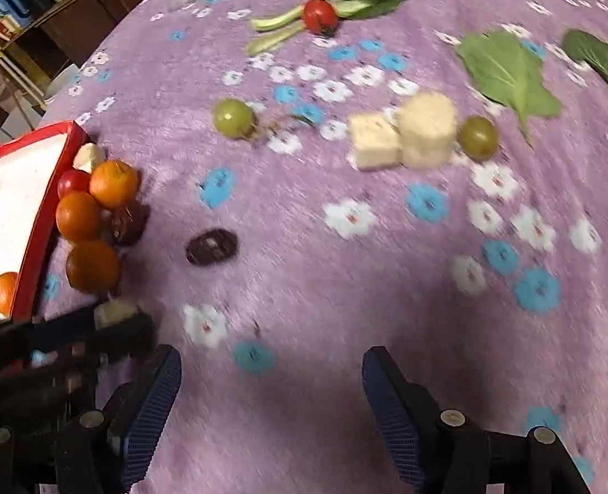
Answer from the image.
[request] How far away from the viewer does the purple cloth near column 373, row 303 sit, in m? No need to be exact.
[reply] Approximately 0.16 m
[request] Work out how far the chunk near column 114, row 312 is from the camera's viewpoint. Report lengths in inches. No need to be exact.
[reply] Approximately 6 in
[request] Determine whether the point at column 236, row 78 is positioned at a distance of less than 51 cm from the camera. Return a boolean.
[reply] True
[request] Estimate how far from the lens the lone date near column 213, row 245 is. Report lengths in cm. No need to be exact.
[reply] Approximately 18 cm
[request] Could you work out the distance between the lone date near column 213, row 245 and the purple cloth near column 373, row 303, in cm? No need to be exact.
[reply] Approximately 9 cm
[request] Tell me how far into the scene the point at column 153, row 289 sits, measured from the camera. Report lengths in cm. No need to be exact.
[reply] Approximately 19 cm
